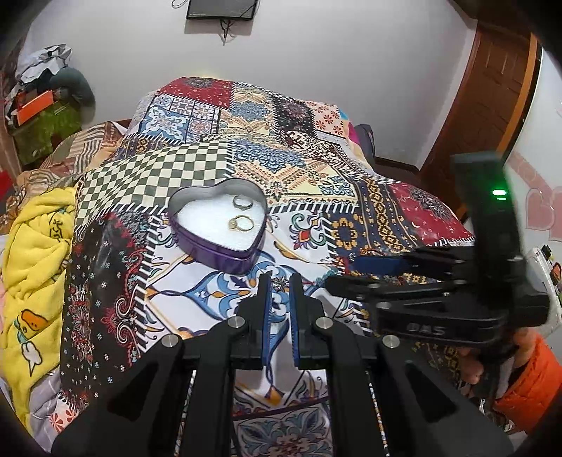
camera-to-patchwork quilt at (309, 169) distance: 31 cm
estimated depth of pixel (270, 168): 28 cm
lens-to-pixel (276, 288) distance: 19 cm
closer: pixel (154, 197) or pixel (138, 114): Pixel (154, 197)
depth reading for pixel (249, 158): 28 cm
